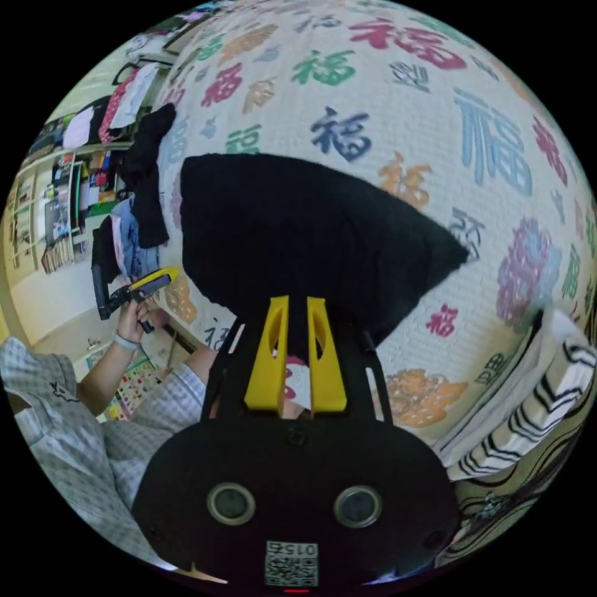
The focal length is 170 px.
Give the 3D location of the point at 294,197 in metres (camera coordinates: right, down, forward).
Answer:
(-0.003, -0.137, 0.205)

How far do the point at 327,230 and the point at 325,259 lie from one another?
1.48 inches

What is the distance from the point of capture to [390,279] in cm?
19.5

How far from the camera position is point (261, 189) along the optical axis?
0.709ft

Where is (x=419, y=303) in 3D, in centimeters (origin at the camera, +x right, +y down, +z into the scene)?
(15.4, 0.0, 18.9)

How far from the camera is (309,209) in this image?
0.669 ft

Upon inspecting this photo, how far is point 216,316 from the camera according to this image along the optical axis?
1.296ft

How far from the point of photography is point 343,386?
0.214 feet

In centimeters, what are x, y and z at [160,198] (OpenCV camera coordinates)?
(-38.4, -29.1, 34.9)

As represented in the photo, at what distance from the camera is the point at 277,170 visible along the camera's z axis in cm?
19.8

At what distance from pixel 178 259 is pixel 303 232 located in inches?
14.64

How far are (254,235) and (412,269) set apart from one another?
0.729 feet

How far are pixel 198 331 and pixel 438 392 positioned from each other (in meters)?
0.583

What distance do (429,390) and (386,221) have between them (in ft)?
0.878

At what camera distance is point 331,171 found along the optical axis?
0.175 meters

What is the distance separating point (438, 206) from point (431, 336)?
0.539 feet

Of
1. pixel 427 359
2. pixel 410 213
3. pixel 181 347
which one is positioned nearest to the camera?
pixel 410 213

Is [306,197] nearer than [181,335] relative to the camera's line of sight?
Yes

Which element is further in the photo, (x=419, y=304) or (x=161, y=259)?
(x=161, y=259)

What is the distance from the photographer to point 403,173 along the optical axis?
0.141 metres

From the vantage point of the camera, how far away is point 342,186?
0.177 m

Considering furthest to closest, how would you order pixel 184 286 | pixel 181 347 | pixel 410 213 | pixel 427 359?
pixel 181 347, pixel 184 286, pixel 427 359, pixel 410 213

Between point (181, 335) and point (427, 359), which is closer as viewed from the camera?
point (427, 359)
